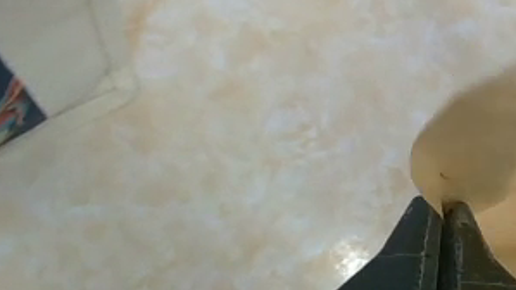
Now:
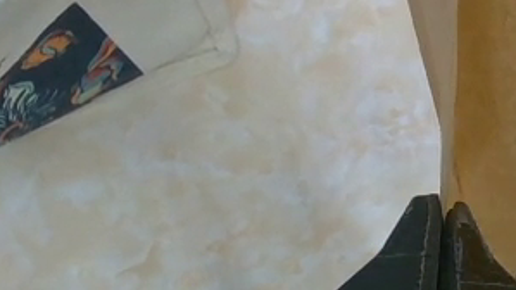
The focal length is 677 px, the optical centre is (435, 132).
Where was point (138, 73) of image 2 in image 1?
[42, 118]
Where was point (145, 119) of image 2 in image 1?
[52, 167]
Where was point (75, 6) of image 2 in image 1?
out of view
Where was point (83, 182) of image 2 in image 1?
out of view
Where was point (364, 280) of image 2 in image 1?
on the gripper
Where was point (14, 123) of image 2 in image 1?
out of view
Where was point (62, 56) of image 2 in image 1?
out of view
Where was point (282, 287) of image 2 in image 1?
out of view
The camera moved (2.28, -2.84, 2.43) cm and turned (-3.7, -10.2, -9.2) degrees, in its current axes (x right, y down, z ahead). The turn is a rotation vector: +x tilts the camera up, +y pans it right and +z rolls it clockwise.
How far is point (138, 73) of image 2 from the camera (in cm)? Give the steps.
Match in image 1: (42, 118)
Lens distortion: small
Corrected for the turn = (42, 118) rotated by (3.7, 10.2, 9.2) degrees = (197, 28)
Shift in x = 197 - 138 = 59 px
Pixels from centre = 197 - 435 = -238 px
Depth = (focal length * move right - pixels from centre * move ahead) / shift = (677 * 2.28 - (-238) * 2.43) / 59 = (1543.56 - (-578.34)) / 59 = 2121.9 / 59 = 36.0 cm
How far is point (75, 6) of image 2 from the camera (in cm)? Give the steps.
Match in image 1: out of view, so can't triangulate
Estimated depth ≈ 26.4 cm
